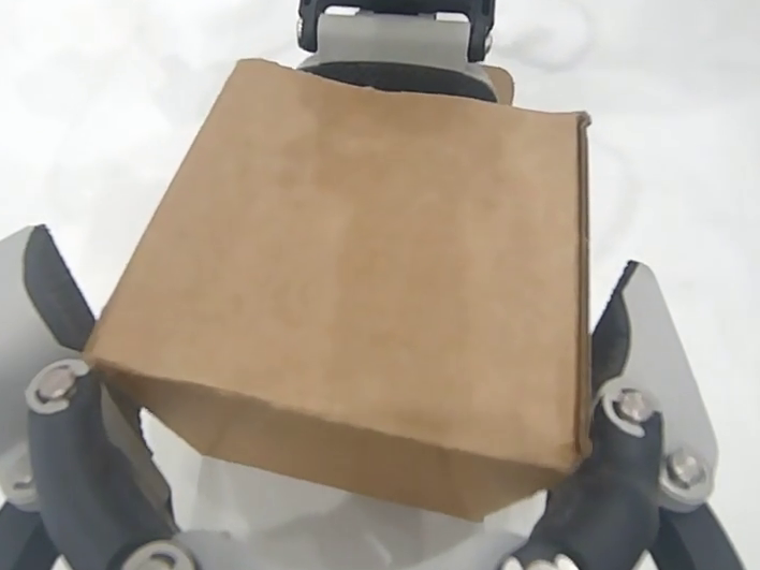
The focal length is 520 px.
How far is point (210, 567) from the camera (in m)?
0.061
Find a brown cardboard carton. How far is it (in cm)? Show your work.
Pixel: (350, 296)
Edges: (135, 250), (586, 327)
Size in pixels = √((586 - 135)² + (327 - 250)²) = 458 px
True size ≈ 8.2 cm
Distance from the camera = focal length · true size / size in pixels = 520 · 8.2 / 458 = 9.3 cm
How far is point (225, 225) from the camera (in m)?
0.098
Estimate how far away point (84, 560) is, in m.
0.066
